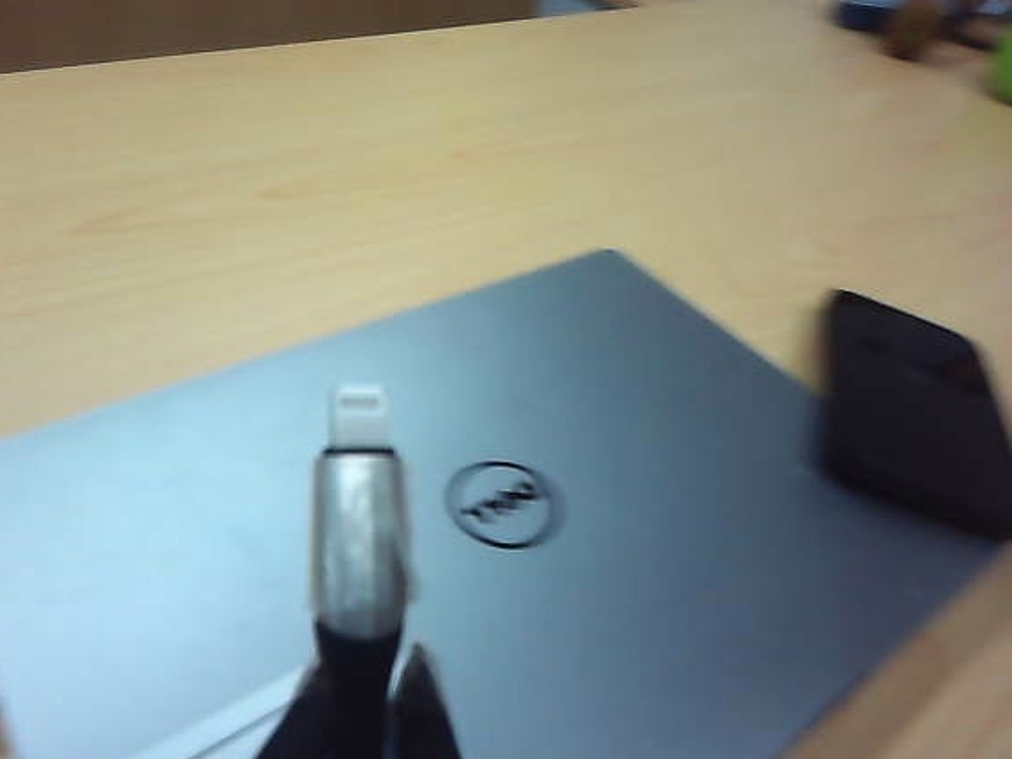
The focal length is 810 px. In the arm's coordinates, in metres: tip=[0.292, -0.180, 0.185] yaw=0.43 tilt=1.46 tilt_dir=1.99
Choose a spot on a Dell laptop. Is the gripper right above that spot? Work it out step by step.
Dell laptop: at (455, 526)
Going straight down, the gripper lands at: (372, 674)
Offset right in the image ≈ 0.019 m
Offset up in the image ≈ 0.141 m
Image right, in the arm's axes = (cos(yaw), sin(yaw)) = (cos(0.43), sin(0.43)) = (0.909, 0.417)
Image up, in the arm's axes = (-sin(yaw), cos(yaw)) = (-0.417, 0.909)
Move = offset right × image right + offset up × image up = 0.019 × (0.909, 0.417) + 0.141 × (-0.417, 0.909) = (-0.042, 0.136) m
New position = tip + move = (0.292, -0.180) + (-0.042, 0.136) = (0.250, -0.044) m
Length of the move = √((-0.042)² + 0.136²) = 0.142 m
Lined up (within 0.02 m)? 0.142 ≥ 0.02, so no
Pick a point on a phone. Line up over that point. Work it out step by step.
Phone: at (914, 409)
Going straight down, the gripper lands at: (372, 674)
Offset right in the image ≈ 0.220 m
Offset up in the image ≈ 0.225 m
Image right, in the arm's axes = (cos(yaw), sin(yaw)) = (cos(0.43), sin(0.43)) = (0.909, 0.417)
Image up, in the arm's axes = (-sin(yaw), cos(yaw)) = (-0.417, 0.909)
Move = offset right × image right + offset up × image up = 0.220 × (0.909, 0.417) + 0.225 × (-0.417, 0.909) = (0.106, 0.296) m
New position = tip + move = (0.292, -0.180) + (0.106, 0.296) = (0.398, 0.116) m
Length of the move = √(0.106² + 0.296²) = 0.314 m
Lined up before moving (within 0.02 m)? 0.314 ≥ 0.02, so no
